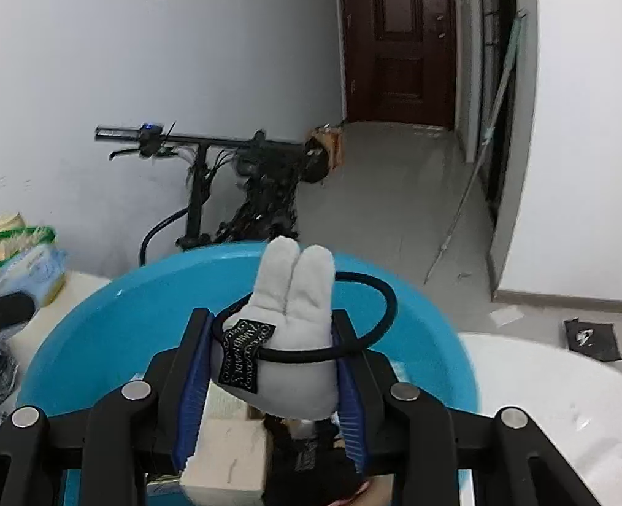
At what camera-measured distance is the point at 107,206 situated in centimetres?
100.1

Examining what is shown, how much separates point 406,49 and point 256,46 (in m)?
2.283

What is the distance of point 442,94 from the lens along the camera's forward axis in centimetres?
351.9

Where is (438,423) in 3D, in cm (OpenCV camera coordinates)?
(2.7, 3.5, 6.8)

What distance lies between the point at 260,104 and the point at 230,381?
6.661ft

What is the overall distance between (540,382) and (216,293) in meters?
0.367

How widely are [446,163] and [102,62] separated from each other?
9.120 ft

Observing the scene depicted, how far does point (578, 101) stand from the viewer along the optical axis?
99.8 centimetres

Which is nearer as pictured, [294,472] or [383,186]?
[294,472]

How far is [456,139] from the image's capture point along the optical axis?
355.2 centimetres

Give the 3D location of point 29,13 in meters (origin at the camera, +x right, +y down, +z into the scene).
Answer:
(-0.651, -0.559, 0.563)

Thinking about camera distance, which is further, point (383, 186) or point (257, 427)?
point (383, 186)

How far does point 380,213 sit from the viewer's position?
2.283 meters

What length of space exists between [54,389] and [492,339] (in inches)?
17.55

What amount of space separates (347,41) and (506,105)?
85.16 inches

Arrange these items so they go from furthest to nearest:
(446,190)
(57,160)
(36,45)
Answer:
(446,190), (57,160), (36,45)

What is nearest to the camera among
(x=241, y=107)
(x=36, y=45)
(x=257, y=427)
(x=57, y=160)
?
(x=257, y=427)

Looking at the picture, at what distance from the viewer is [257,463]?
0.748 ft

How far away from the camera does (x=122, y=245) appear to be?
1099 millimetres

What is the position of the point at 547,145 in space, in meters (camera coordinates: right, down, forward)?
(0.867, -0.360, 1.126)

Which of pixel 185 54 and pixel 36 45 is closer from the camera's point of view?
pixel 36 45

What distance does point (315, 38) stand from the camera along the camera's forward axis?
8.902ft

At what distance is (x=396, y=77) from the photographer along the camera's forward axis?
3.566 metres
